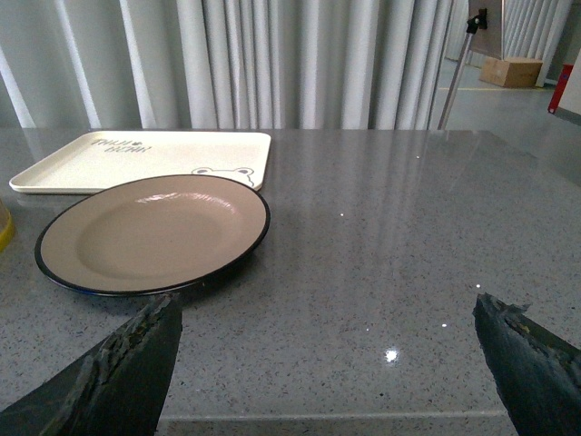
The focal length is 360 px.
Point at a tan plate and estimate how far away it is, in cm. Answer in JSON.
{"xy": [154, 235], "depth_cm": 39.7}
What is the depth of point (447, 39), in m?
0.714
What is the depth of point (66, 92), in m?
0.817
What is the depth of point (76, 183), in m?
0.555
